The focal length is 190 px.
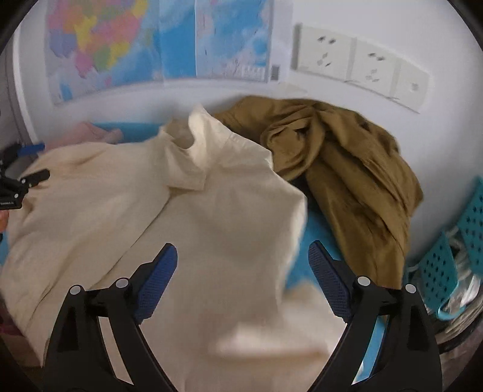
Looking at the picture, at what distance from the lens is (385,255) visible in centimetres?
18.4

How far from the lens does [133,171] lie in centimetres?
25.2

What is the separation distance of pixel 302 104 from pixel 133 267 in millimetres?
337

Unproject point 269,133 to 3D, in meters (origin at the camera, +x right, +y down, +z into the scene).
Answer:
(0.039, -0.084, 0.249)

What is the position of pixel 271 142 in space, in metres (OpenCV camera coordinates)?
(0.041, -0.070, 0.247)

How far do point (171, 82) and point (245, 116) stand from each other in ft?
0.583

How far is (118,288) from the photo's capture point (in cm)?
6.0

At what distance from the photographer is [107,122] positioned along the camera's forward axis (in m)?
0.417

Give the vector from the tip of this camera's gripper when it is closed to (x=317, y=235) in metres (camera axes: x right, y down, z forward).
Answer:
(0.108, 0.023, 0.120)

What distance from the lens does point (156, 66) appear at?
0.282 m

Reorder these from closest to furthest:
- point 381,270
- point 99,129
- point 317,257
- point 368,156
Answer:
point 317,257, point 381,270, point 368,156, point 99,129

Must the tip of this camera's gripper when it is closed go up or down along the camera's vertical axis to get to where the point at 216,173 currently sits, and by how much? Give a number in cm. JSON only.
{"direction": "up", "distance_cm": 6.4}

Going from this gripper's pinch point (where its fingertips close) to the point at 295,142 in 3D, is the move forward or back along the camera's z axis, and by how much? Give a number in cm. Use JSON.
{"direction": "forward", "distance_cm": 11.9}

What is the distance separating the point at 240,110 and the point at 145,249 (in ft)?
0.822

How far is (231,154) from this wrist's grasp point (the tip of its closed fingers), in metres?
0.140

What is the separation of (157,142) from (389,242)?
1.246ft

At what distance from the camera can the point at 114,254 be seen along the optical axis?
0.187 meters

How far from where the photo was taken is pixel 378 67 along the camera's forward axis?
18.4cm

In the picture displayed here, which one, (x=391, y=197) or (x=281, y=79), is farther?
(x=281, y=79)

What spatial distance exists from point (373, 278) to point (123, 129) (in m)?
0.612

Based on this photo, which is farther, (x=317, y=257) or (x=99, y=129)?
(x=99, y=129)

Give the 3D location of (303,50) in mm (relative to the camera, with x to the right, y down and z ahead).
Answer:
(95, -222, 214)

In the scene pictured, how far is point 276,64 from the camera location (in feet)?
0.798

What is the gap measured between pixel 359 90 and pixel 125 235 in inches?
16.26

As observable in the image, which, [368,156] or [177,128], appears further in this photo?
[177,128]

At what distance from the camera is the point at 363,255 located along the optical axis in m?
0.199

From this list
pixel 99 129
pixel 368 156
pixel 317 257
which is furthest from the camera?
pixel 99 129
